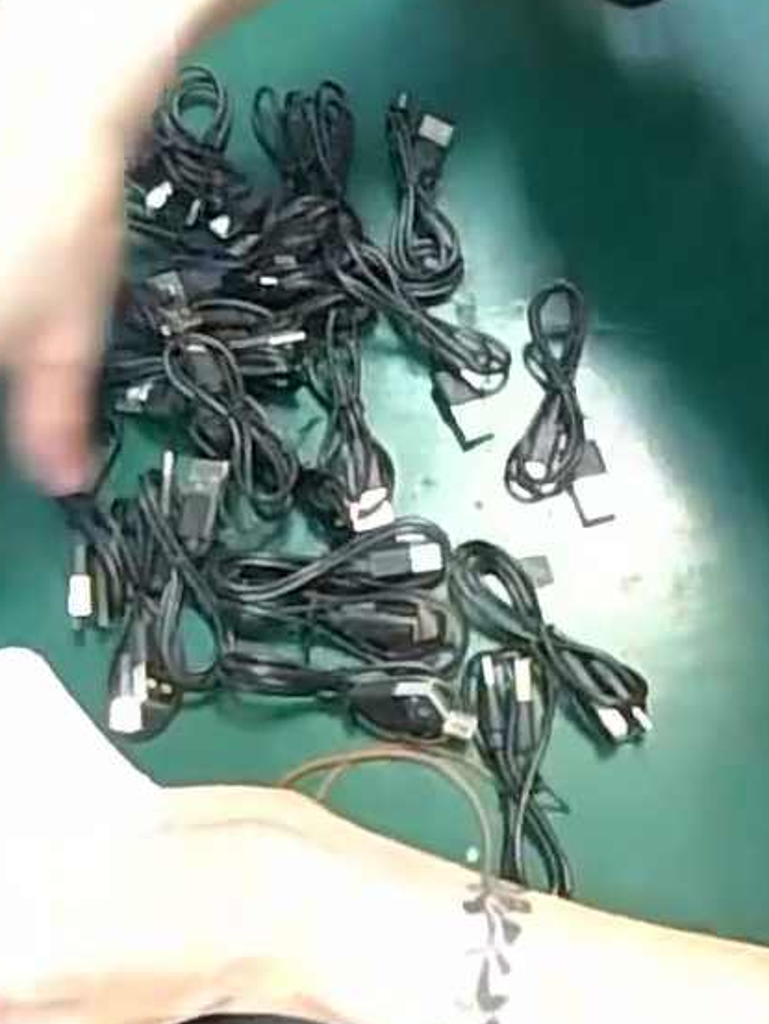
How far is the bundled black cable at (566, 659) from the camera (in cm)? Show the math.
Edges: (452, 553), (646, 735)
Actual size ≈ 8.3 cm
Apparent size = sqrt((646 - 452)^2 + (735 - 553)^2) = 266 px
Focal length ≈ 1200 px
Depth = focal length * actual size / apparent size = 1200 * 8.3 / 266 = 37.4 cm
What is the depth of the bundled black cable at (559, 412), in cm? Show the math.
Edges: (556, 281), (587, 527)
Actual size ≈ 8.6 cm
Apparent size = sqrt((587 - 556)^2 + (527 - 281)^2) = 248 px
Depth = focal length * actual size / apparent size = 1200 * 8.6 / 248 = 41.6 cm
